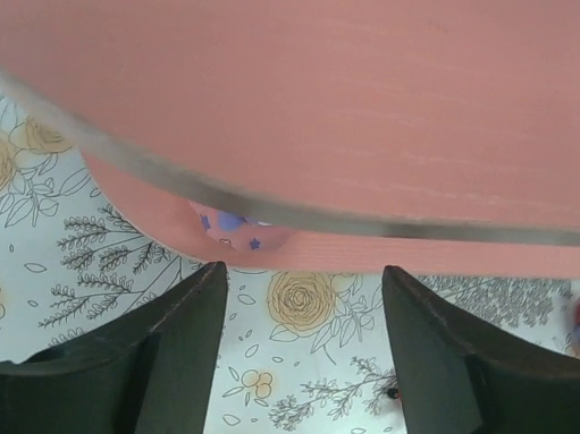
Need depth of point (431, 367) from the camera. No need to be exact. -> Around 9 centimetres
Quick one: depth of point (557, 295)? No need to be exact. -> Around 29 centimetres
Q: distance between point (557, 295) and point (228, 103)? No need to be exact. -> Around 30 centimetres
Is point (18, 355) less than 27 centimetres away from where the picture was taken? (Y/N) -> Y
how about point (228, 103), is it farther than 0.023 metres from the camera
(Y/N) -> Y
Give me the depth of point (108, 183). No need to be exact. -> Around 21 centimetres
